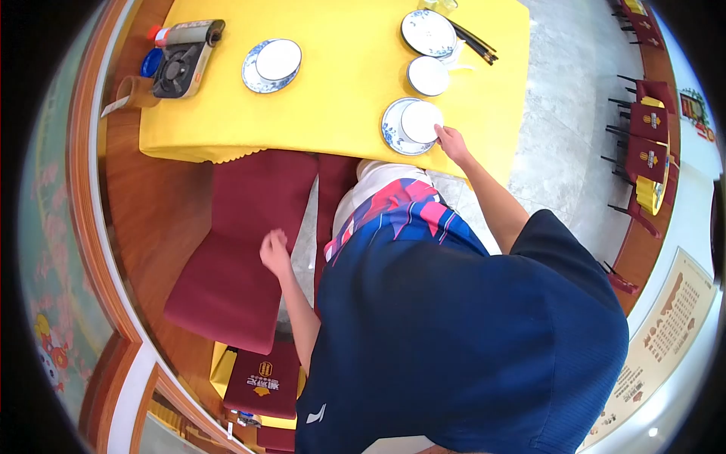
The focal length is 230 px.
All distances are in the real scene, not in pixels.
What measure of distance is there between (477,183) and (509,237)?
0.15m

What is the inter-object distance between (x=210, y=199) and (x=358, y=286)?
97.1cm

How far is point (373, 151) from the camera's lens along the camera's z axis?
599mm

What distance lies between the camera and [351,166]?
0.86m

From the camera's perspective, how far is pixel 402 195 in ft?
1.61

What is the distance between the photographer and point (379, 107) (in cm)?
55.0

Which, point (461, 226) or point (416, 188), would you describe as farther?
point (416, 188)

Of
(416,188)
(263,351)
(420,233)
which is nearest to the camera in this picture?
(420,233)

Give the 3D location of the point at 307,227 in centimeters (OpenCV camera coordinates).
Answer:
(-44.5, -3.2, 147.4)

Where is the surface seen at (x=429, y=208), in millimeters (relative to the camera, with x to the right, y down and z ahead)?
(90, -39, 380)

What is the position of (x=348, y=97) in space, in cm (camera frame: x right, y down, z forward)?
(-7.1, -35.1, 53.2)

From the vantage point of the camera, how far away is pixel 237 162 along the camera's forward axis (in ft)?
2.67

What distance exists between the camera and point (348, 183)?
890 millimetres

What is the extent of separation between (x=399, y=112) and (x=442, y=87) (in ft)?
0.45

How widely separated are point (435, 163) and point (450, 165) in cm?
5.5

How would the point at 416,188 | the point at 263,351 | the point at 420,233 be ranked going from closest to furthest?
the point at 420,233, the point at 416,188, the point at 263,351

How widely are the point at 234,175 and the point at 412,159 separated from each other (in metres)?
0.72

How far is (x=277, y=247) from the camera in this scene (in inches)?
21.54

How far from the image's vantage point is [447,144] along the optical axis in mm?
525

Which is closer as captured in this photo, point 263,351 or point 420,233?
point 420,233

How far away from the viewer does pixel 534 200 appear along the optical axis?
1.68 m

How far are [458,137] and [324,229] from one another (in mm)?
652
